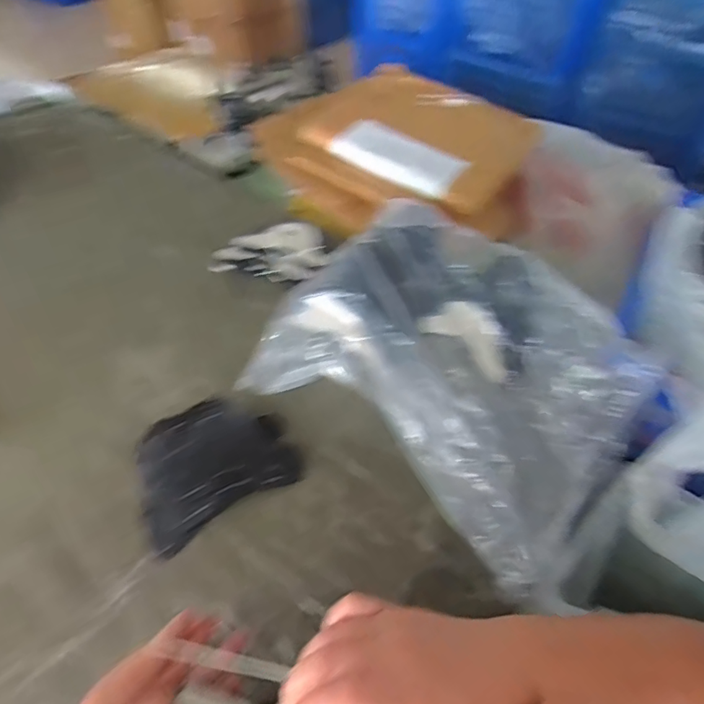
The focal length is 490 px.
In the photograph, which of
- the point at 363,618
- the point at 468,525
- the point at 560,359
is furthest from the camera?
the point at 560,359

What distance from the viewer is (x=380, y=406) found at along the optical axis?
0.503 metres

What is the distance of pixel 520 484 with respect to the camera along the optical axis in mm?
484

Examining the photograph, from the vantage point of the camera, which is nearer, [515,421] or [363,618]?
[363,618]

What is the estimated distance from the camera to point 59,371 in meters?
0.571

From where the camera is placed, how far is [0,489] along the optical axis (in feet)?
1.612

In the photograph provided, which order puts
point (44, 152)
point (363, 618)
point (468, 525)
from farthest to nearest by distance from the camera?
point (44, 152), point (468, 525), point (363, 618)

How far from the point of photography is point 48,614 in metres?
0.431

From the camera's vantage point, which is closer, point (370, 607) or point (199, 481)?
point (370, 607)

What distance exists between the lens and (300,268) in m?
0.690

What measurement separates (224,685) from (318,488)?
0.211 meters

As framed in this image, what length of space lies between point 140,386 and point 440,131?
643 mm

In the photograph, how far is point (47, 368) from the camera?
57.1 cm

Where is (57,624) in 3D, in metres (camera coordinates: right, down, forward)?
(-0.257, 0.239, 0.425)

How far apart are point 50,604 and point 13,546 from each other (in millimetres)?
74

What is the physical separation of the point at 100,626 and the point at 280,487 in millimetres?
194

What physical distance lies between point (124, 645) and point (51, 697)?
6.0 centimetres

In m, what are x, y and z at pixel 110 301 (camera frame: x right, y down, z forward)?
(-0.315, -0.066, 0.635)

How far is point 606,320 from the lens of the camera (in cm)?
53.0

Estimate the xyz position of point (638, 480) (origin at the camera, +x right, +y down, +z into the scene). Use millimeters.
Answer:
(321, 144, 546)

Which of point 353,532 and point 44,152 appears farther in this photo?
point 44,152

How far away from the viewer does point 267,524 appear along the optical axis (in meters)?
0.483

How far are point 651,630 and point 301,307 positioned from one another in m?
0.440
